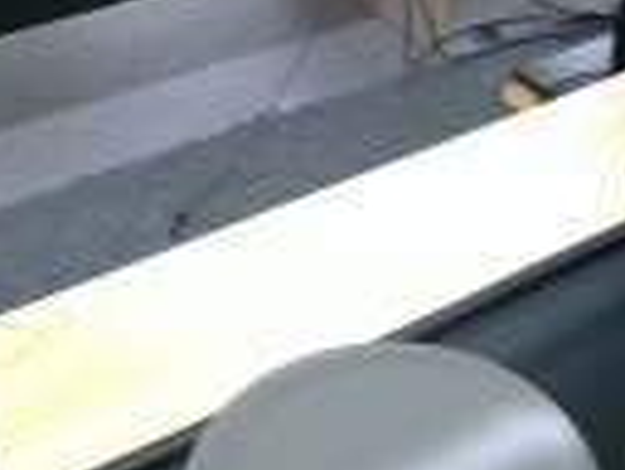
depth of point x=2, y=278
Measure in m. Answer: 1.506 metres
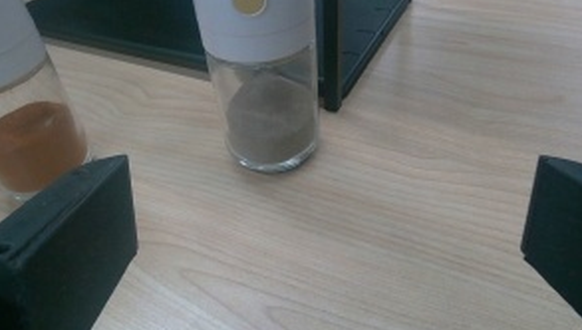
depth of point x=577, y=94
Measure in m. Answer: 0.319 metres
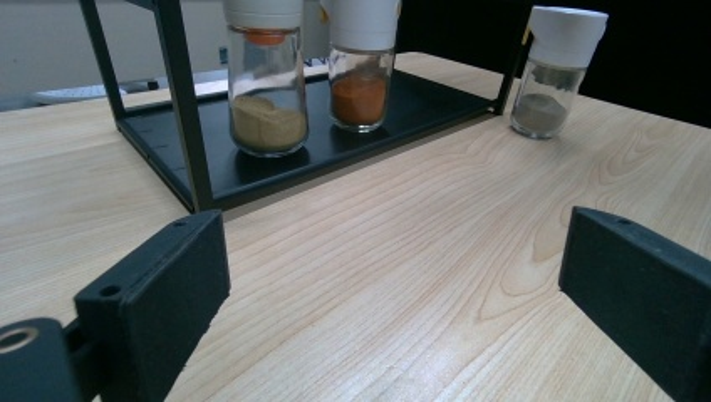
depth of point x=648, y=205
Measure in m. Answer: 0.313 metres
